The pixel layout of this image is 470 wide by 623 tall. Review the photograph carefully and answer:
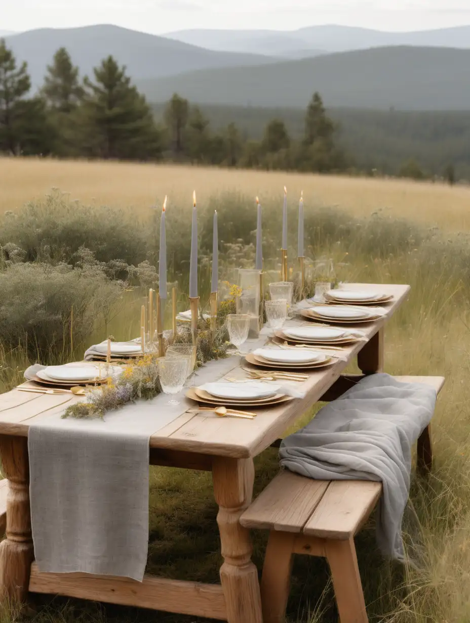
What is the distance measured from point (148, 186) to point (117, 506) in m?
7.86

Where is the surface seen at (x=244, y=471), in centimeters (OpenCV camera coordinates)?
(3, 42, 205)

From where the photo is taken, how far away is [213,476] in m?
2.00

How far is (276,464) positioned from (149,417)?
185 cm

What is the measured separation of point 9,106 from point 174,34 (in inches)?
149

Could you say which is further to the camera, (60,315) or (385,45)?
(385,45)

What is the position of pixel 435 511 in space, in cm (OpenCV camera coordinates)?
(76, 76, 299)

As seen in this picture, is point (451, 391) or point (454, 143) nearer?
point (451, 391)

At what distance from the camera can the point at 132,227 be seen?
279 inches

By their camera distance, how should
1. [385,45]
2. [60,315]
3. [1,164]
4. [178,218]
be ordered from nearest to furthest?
1. [60,315]
2. [178,218]
3. [1,164]
4. [385,45]

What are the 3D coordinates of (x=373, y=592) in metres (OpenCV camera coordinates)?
(0.44, 0.89, 2.48)

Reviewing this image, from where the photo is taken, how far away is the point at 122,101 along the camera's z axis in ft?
61.6

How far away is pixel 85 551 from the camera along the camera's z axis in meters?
2.09

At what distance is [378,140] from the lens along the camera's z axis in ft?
52.7

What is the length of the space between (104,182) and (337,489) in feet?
26.2

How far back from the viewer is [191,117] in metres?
18.7

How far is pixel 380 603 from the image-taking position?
7.92 ft

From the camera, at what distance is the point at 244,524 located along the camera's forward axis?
2.02 metres

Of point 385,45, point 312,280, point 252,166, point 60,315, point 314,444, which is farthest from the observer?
point 385,45

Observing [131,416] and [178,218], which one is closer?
[131,416]

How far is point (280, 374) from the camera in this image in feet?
7.98

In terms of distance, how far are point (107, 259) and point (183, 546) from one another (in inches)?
163

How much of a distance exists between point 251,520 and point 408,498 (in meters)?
0.83
